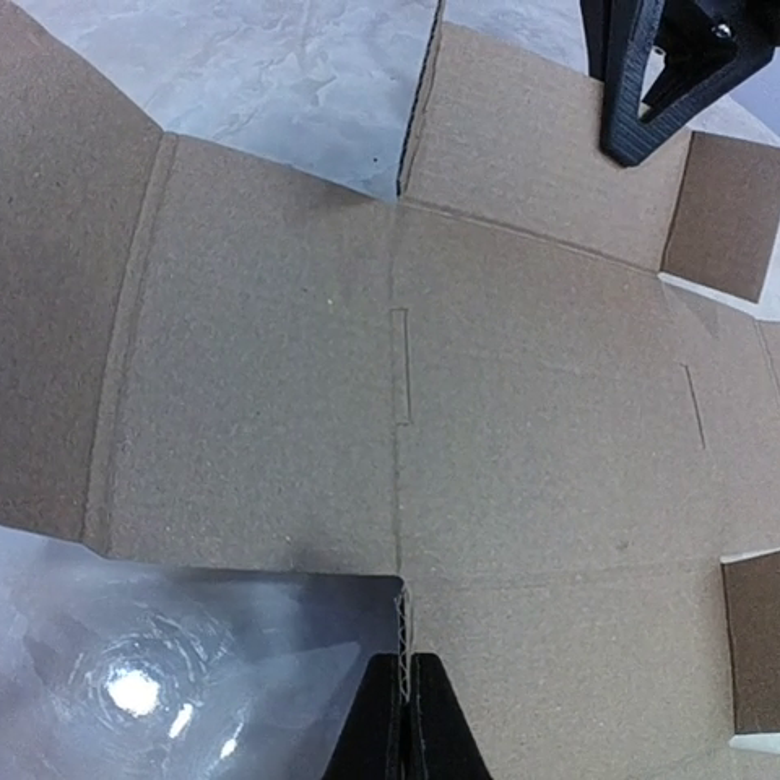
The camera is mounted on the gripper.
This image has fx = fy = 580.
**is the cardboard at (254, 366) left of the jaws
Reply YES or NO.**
YES

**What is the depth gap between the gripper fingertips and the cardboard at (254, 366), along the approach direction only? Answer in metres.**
Something like 0.055 metres.

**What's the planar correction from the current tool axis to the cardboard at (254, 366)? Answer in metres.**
It's 0.033 metres left and 0.036 metres up.

